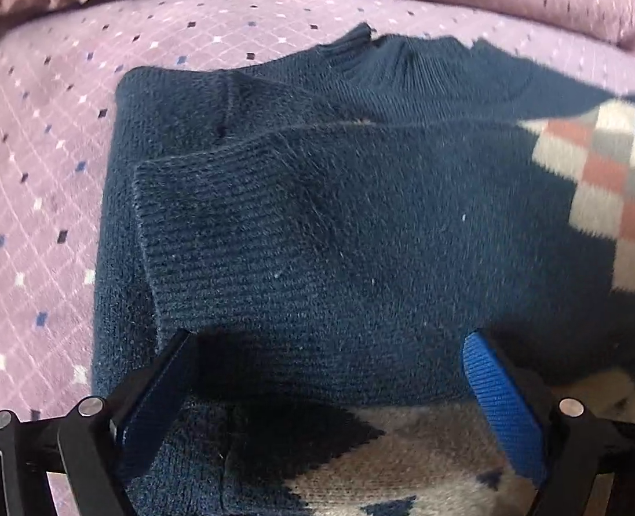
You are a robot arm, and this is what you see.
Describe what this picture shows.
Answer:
A folded dark blue knit sweater with a light geometric pattern lies on pink patterned fabric, with a gripper's two black and blue fingers reaching in from the bottom.
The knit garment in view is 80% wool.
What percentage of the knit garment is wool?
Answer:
The knit garment is 80% wool.
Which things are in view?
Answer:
A folded knit sweater, pink patterned fabric and two gripper fingers.
whats closer to the camera the surface at 568,158 or the surface at 625,324
Answer:
Of the two, the surface at 568,158 and the surface at 625,324, the one nearest the camera is the surface at 625,324.
depth of the navy knit sweater at 358,244
Answer:
Looking through the camera, the navy knit sweater at 358,244 is about 5 inches away.
between the surface at 249,312 and the surface at 218,3 which is further from camera
Answer:
Between the surface at 249,312 and the surface at 218,3, the greater distance from the camera belongs to the surface at 218,3.
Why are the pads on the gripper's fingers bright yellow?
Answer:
The pads aren't yellow; they are blue.
